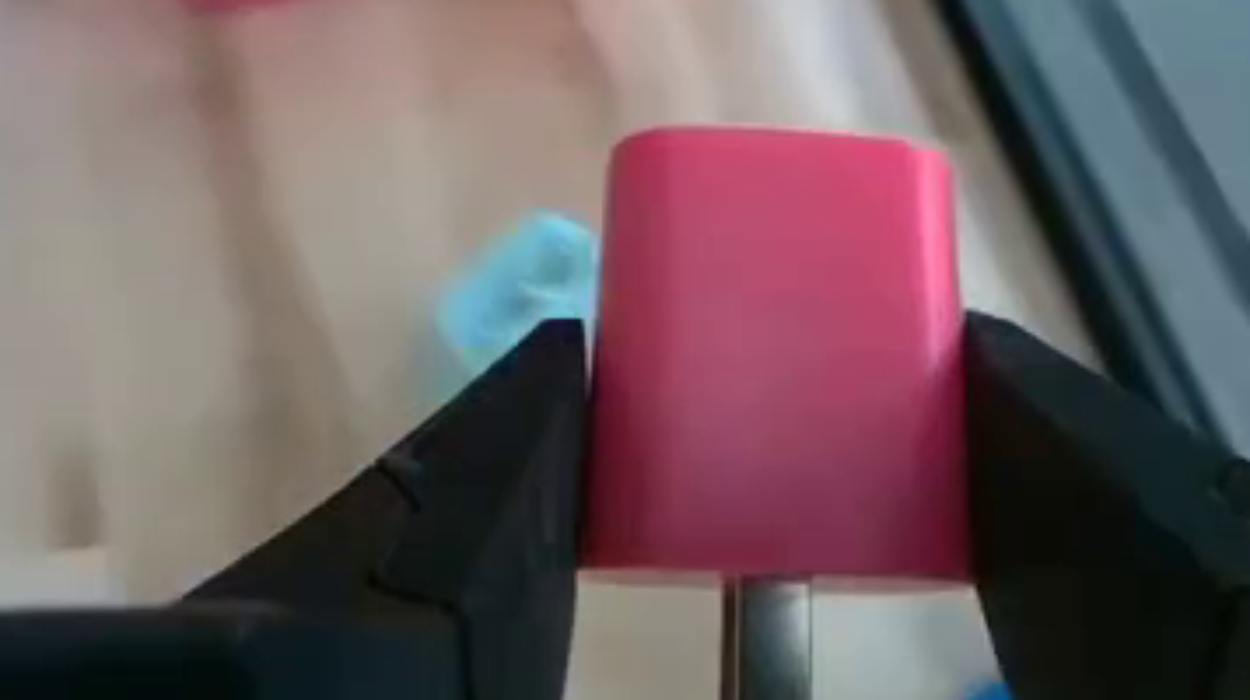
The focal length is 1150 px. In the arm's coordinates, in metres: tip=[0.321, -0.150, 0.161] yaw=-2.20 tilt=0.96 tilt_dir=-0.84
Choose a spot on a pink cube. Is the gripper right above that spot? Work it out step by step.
Pink cube: at (772, 351)
Where the gripper would land: (793, 389)
Offset right in the image ≈ -0.008 m
Offset up in the image ≈ -0.004 m
Image right, in the arm's axes = (cos(yaw), sin(yaw)) = (cos(-2.20), sin(-2.20)) = (-0.589, -0.808)
Image up, in the arm's axes = (-sin(yaw), cos(yaw)) = (0.808, -0.589)
Move = offset right × image right + offset up × image up = -0.008 × (-0.589, -0.808) + (-0.004) × (0.808, -0.589) = (0.001, 0.009) m
Target = tip + move = (0.321, -0.150) + (0.001, 0.009) = (0.322, -0.141) m
Length of the move = √(0.001² + 0.009²) = 0.009 m
Lined up (within 0.02 m)? 0.009 < 0.02, so yes
